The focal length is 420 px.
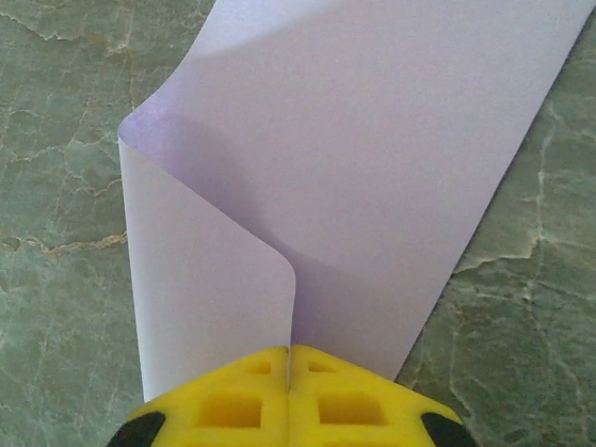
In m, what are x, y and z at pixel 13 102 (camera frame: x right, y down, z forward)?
(-0.116, -0.049, 0.165)

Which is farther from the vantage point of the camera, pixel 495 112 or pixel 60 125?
pixel 60 125

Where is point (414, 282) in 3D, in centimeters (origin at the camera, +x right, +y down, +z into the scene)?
(2.5, 1.2, 8.9)

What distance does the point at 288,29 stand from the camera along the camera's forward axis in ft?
0.372

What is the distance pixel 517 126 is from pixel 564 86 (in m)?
0.012

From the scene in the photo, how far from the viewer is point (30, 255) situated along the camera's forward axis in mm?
144

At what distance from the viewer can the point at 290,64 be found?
0.111 meters

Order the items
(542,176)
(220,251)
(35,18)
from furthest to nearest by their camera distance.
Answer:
(35,18), (220,251), (542,176)

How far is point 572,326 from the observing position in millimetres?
77

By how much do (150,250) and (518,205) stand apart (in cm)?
9.5

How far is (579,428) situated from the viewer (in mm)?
75

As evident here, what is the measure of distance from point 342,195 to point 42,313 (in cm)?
10.8

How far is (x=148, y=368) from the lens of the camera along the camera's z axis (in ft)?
0.372

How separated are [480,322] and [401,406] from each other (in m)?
0.028

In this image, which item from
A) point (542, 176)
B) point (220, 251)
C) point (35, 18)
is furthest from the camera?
point (35, 18)

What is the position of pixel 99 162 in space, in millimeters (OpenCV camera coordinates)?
(-66, -20, 137)

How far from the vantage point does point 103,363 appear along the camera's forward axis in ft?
0.399

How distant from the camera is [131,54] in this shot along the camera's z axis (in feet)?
0.460

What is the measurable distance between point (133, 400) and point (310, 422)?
0.240ft

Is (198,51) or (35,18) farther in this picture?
(35,18)

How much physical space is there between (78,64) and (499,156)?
0.484 ft

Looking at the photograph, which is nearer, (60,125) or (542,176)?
(542,176)

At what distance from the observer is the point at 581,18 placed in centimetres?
8.4
